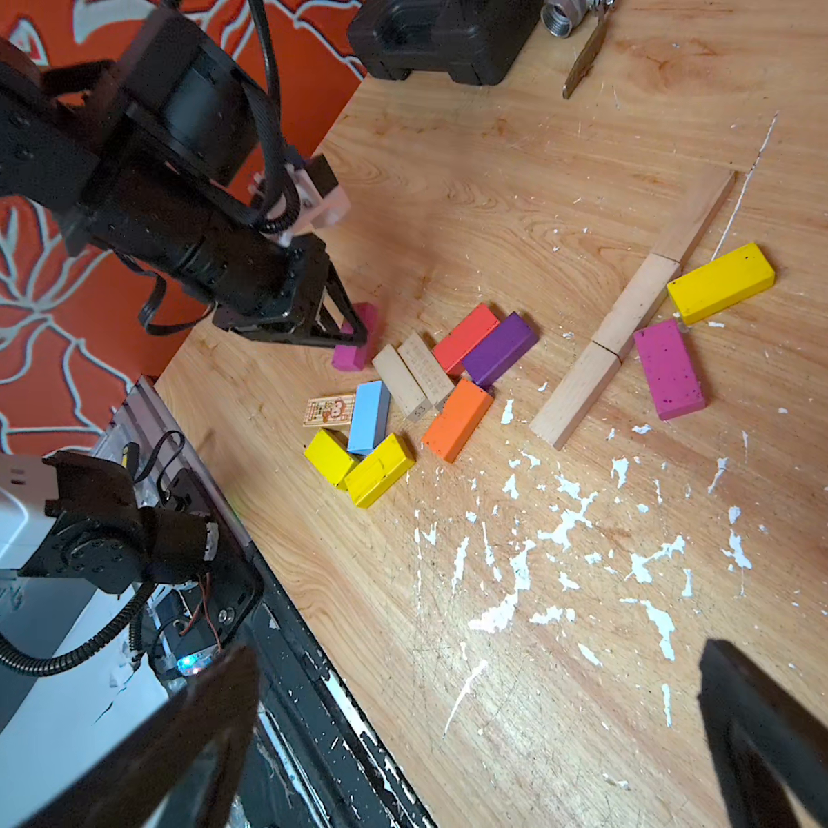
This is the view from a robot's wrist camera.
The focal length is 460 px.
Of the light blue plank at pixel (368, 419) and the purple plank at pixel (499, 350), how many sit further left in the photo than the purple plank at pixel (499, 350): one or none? one
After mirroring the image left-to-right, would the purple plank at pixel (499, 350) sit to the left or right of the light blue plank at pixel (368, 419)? left
